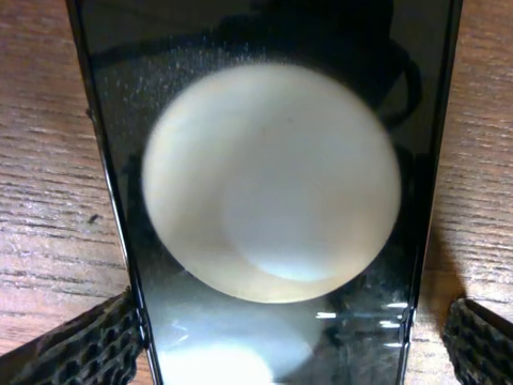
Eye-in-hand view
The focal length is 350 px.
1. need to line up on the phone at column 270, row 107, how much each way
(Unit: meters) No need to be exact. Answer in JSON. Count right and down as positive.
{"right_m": -0.01, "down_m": -0.06}
